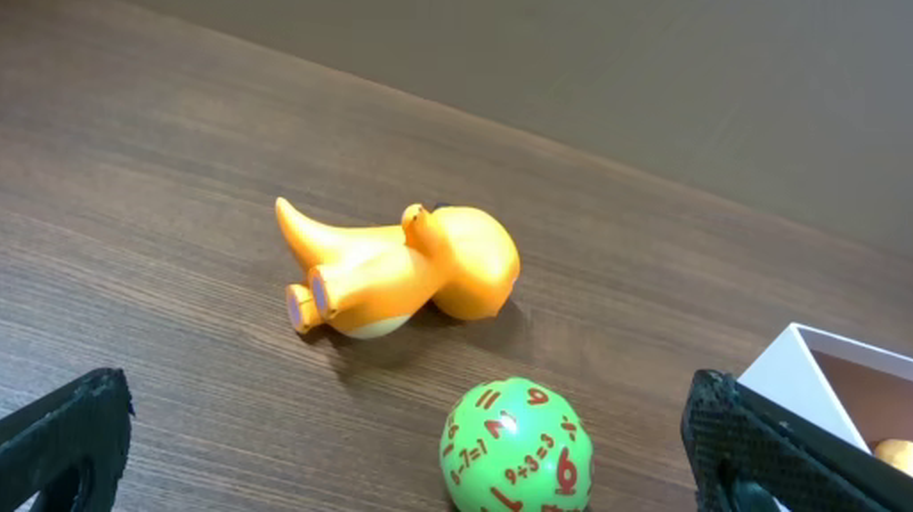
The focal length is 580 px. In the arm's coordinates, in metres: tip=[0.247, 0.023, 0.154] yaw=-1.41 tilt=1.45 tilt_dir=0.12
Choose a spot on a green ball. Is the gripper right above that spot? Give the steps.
Green ball: pixel (513, 438)
Spot straight below the gripper: below the picture
Gap right in the picture ≈ 0.074 m
Gap up in the picture ≈ 0.076 m
Picture right, in the arm's axes = (cos(yaw), sin(yaw)) = (cos(-1.41), sin(-1.41)) = (0.160, -0.987)
Picture up, in the arm's axes = (-sin(yaw), cos(yaw)) = (0.987, 0.160)
Move = gap right · picture right + gap up · picture up = 0.074 · (0.160, -0.987) + 0.076 · (0.987, 0.160) = (0.087, -0.061) m
Target = tip + move = (0.247, 0.023) + (0.087, -0.061) = (0.334, -0.038) m
Length of the move = √(0.087² + (-0.061)²) = 0.106 m
Lined up (within 0.02 m)? 0.106 ≥ 0.02, so no
